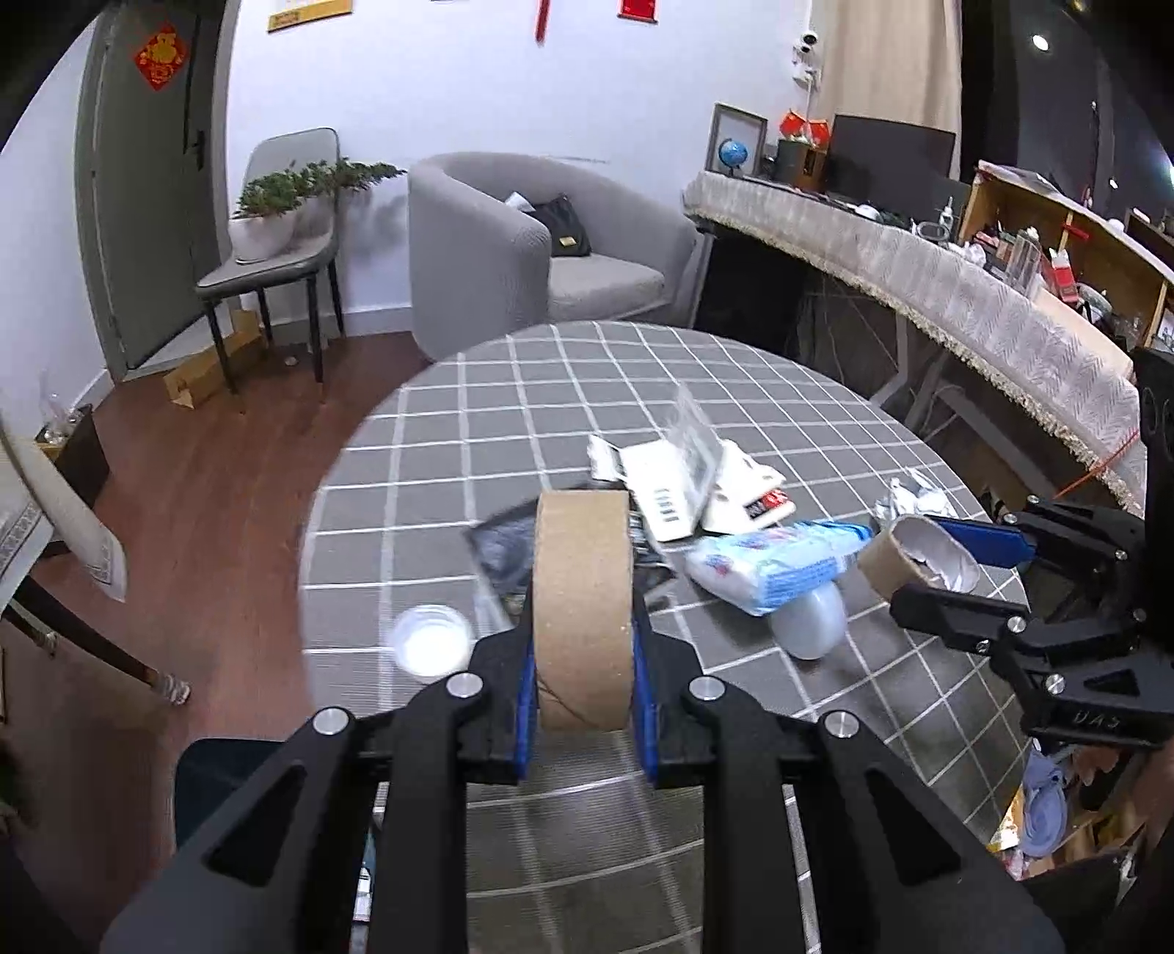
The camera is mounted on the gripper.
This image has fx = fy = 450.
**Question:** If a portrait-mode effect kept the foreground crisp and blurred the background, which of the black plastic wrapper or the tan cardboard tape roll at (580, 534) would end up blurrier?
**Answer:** the black plastic wrapper

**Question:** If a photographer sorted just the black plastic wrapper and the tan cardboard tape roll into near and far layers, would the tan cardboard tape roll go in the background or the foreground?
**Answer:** the foreground

